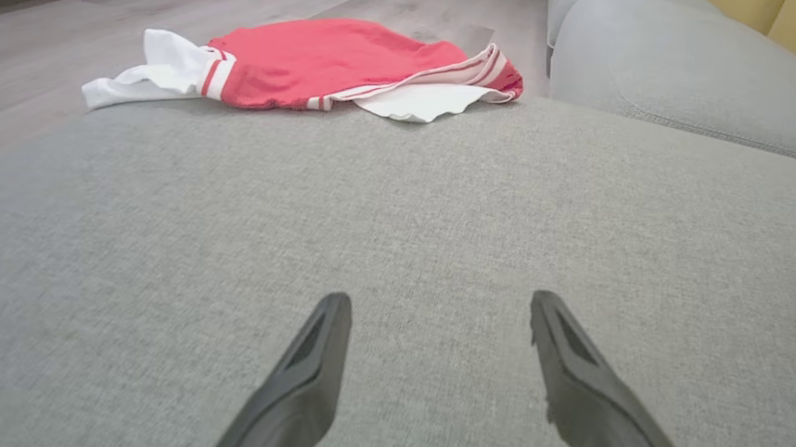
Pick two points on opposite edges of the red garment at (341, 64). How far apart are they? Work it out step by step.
True span ≈ 23.6 cm
Edges: (211, 64), (511, 64)
Span in pixels = 511 - 211 = 300 px
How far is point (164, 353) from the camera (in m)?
0.176
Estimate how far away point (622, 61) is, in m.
0.744
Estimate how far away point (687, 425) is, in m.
0.181
